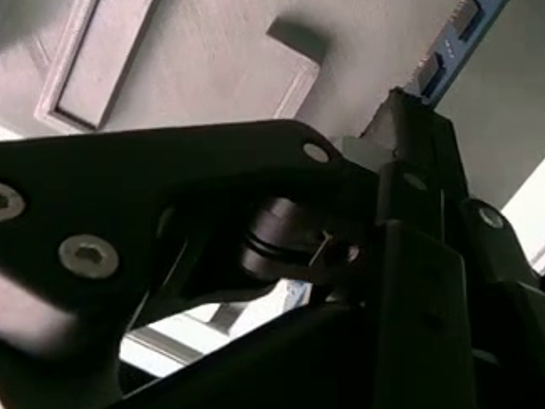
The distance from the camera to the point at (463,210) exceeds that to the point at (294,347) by 0.04 metres.
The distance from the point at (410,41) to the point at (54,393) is 0.14 metres.
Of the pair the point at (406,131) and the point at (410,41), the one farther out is the point at (410,41).
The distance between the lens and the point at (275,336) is 0.08 metres.
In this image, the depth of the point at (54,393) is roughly 0.07 metres.
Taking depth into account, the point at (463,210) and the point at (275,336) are 0.06 metres apart.
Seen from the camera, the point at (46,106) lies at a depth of 0.20 metres.
